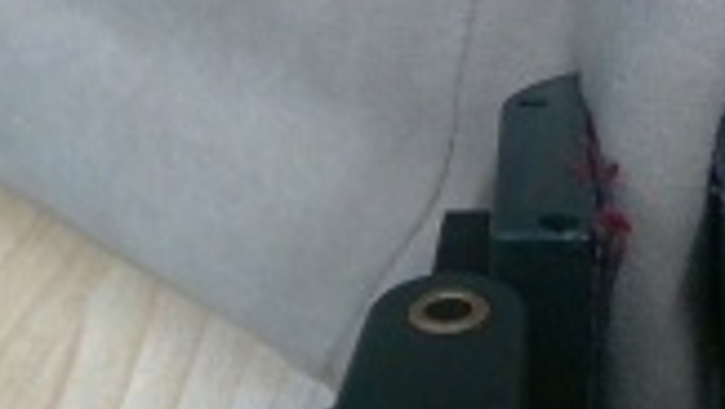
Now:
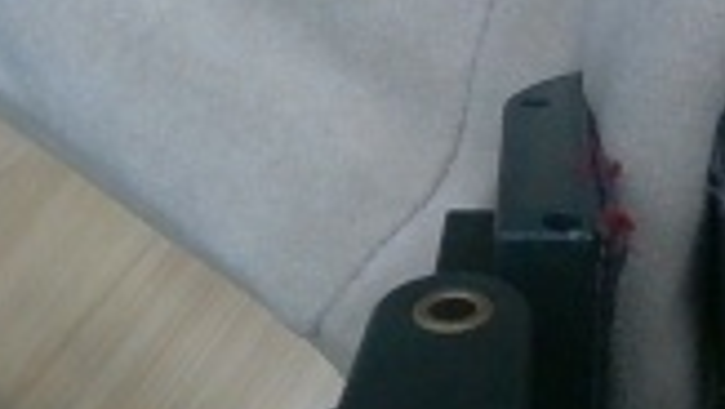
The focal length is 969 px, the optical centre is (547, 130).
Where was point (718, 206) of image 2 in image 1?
on the gripper
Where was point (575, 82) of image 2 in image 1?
moved
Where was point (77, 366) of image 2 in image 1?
out of view
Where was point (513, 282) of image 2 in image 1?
on the gripper
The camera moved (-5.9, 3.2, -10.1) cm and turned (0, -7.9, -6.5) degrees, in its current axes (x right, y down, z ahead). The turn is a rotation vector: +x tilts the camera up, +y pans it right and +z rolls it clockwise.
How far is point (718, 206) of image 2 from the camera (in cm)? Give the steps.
Match in image 1: it moves with the camera, so can't triangulate
Estimated depth: about 8.7 cm
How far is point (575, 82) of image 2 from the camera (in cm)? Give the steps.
Match in image 1: it moved, so can't triangulate
Estimated depth: about 10.8 cm
